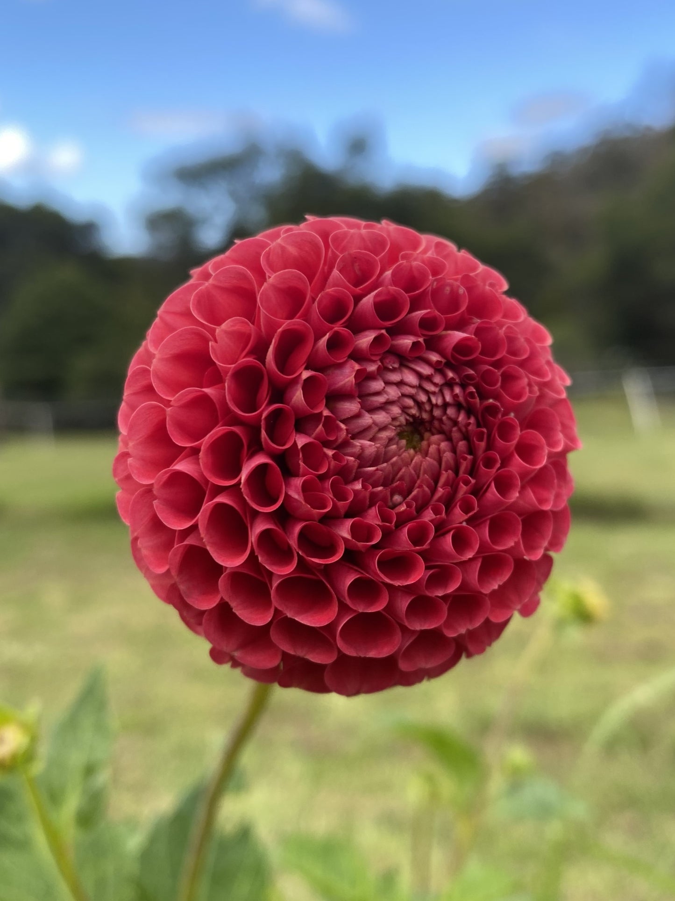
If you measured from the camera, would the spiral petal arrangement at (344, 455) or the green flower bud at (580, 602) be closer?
The spiral petal arrangement.

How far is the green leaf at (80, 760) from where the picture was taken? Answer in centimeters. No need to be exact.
27 centimeters.

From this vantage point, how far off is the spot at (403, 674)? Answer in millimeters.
214 millimeters.

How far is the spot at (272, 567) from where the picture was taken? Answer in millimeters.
205 millimeters.

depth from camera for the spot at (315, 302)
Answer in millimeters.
216 millimeters.

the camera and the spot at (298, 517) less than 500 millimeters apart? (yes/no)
Yes.

